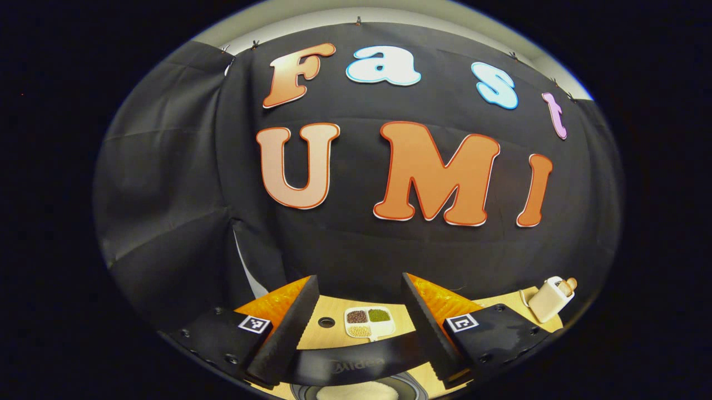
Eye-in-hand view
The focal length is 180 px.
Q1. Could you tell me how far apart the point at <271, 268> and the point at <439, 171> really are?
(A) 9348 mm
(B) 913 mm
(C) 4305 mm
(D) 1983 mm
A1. (B) 913 mm

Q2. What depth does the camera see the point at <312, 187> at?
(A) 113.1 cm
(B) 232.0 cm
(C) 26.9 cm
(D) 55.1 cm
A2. (D) 55.1 cm

